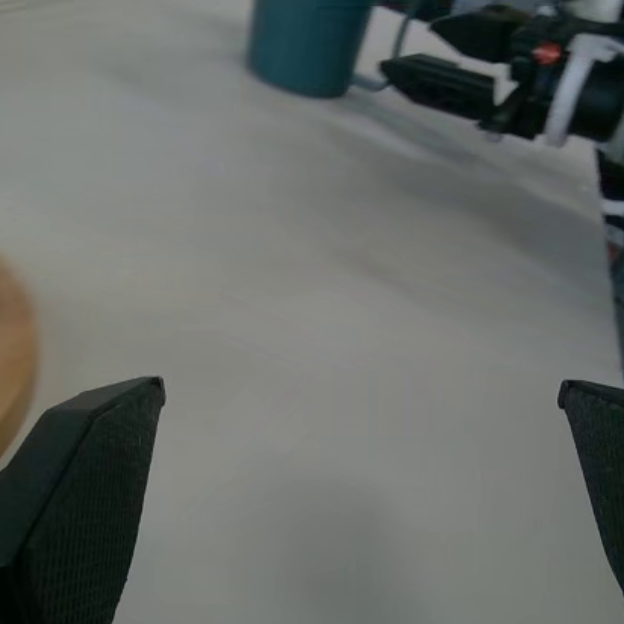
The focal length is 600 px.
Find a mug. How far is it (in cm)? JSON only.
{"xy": [308, 38], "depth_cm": 36.4}
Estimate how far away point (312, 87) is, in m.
0.385
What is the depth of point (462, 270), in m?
0.284
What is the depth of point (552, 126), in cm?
33.0
